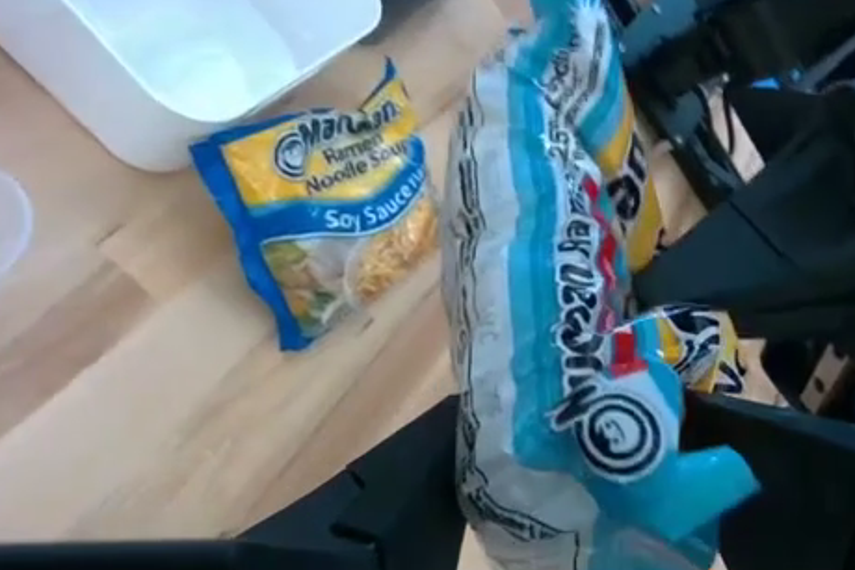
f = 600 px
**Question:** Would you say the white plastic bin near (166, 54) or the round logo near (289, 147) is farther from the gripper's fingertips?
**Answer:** white plastic bin

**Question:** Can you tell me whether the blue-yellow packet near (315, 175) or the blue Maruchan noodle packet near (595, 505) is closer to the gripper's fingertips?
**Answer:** blue Maruchan noodle packet

